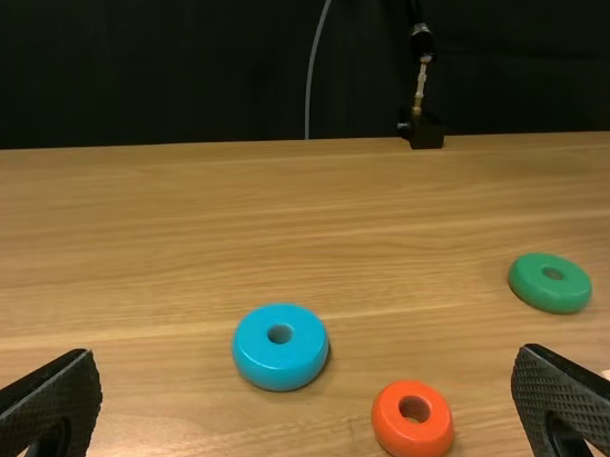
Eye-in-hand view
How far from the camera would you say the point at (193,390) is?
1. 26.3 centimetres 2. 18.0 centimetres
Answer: 1
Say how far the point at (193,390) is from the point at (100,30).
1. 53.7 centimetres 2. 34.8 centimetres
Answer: 1
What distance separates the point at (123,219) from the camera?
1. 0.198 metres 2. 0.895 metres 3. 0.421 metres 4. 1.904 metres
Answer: 3
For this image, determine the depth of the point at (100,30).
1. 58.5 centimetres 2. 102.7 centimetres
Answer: 1
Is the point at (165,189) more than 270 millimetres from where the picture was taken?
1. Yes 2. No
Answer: 1
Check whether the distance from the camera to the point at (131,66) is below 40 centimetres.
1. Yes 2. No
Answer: 2
